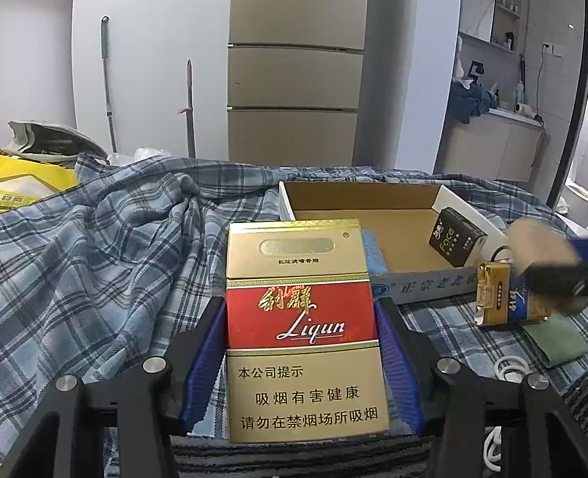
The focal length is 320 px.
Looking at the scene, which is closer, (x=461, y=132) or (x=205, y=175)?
(x=205, y=175)

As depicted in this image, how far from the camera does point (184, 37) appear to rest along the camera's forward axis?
1.318m

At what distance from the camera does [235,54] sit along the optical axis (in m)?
1.009

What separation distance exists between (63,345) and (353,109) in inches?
49.59

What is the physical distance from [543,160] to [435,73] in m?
1.148

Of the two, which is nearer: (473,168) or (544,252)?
(544,252)

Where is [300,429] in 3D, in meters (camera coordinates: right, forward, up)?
(0.002, 0.093, -0.065)

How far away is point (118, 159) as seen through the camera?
0.442 m

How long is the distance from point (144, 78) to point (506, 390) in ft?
5.939

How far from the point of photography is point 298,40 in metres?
1.013

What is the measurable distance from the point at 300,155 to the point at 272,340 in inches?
48.24

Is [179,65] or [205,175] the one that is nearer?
[205,175]

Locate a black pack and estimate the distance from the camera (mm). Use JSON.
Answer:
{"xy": [454, 237], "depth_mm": 322}

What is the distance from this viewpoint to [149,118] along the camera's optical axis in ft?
4.970

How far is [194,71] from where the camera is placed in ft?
4.668

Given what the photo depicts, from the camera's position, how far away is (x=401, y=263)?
0.325 meters

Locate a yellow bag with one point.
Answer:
(8, 191)

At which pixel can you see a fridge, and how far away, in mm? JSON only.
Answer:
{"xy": [298, 27], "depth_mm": 984}

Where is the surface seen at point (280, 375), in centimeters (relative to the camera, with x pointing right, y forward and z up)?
(-0.5, 10.3, -4.7)

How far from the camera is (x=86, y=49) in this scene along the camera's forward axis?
1.221 m

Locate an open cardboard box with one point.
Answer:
(364, 213)
